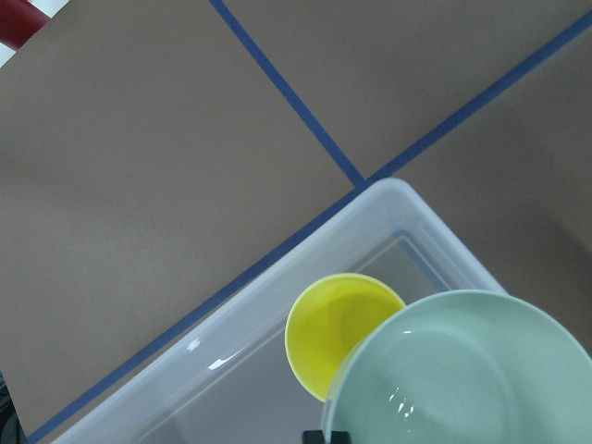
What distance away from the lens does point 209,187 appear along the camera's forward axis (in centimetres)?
39.8

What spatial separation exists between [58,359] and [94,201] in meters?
0.159

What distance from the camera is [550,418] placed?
0.639 ft

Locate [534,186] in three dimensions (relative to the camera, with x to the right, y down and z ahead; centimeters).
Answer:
(17.4, -2.7, 31.3)

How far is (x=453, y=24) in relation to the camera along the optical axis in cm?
35.1

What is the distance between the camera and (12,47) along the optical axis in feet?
1.743

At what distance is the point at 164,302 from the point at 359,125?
9.26 inches

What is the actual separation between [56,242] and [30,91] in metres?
0.189

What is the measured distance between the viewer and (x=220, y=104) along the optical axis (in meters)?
0.409

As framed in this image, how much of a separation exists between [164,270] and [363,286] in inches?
7.95

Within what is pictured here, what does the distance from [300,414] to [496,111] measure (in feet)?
0.917

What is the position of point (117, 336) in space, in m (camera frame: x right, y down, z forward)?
(-0.168, 0.105, 0.402)

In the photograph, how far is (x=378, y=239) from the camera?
32.7 centimetres

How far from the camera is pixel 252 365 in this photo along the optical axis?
0.354 metres

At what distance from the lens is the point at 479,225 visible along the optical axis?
0.320 m

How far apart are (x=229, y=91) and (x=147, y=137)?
97mm

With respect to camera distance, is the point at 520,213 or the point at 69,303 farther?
the point at 69,303

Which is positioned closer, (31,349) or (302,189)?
(302,189)

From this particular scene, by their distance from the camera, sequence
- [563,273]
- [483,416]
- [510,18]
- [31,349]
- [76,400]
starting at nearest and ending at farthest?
[483,416] < [563,273] < [510,18] < [76,400] < [31,349]

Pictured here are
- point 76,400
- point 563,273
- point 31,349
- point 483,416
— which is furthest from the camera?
point 31,349

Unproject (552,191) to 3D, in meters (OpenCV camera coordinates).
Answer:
(0.185, -0.023, 0.308)

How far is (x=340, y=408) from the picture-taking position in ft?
0.678

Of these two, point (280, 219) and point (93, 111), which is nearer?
point (280, 219)
